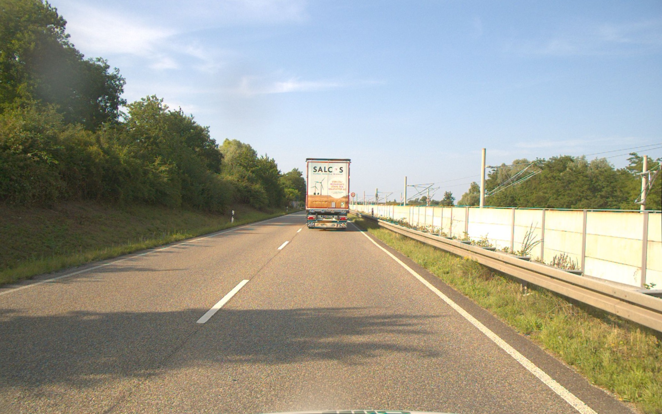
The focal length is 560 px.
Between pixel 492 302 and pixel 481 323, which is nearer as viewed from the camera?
pixel 481 323

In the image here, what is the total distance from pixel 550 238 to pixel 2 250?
1006 inches

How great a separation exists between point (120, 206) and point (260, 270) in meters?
18.1

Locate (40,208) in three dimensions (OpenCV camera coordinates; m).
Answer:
(-11.50, 0.20, 21.66)

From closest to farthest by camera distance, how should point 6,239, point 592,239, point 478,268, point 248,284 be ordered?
point 248,284, point 478,268, point 6,239, point 592,239

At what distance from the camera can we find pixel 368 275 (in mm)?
12475

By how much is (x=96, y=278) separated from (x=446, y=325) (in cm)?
753

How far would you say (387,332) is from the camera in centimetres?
692

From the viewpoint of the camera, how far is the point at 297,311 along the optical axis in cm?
828

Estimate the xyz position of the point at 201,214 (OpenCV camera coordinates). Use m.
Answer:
(-10.39, 0.81, 43.03)

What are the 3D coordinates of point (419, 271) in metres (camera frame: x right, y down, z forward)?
(1.99, 1.55, 13.32)

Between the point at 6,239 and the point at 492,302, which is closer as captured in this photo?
the point at 492,302

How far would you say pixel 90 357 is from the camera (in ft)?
18.4

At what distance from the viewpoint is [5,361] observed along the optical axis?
5.40 metres

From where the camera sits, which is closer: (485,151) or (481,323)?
(481,323)

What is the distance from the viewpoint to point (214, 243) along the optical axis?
21.8m

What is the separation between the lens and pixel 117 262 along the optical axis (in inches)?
565

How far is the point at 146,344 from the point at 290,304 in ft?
9.95

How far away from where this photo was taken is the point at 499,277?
11.3m

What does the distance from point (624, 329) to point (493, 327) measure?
1543 millimetres

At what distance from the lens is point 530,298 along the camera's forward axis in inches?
360

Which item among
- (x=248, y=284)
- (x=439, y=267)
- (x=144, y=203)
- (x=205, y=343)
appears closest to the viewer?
(x=205, y=343)

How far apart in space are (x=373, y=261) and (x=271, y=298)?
21.9 ft
